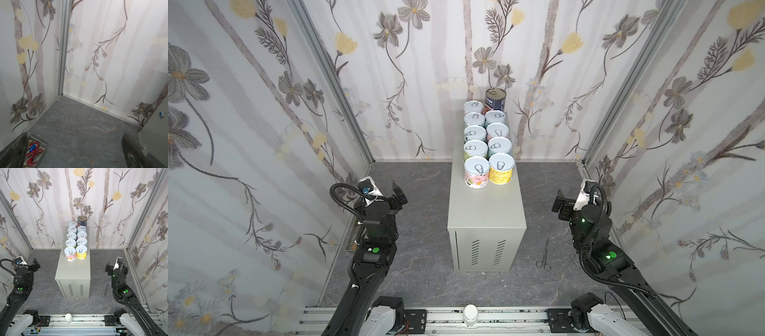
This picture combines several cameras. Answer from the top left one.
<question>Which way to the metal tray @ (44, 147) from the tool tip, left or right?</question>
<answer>left</answer>
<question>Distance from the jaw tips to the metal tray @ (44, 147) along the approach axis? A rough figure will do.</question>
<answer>6 inches</answer>
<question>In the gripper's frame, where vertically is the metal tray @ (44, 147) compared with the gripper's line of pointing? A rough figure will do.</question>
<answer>down by 10 inches</answer>
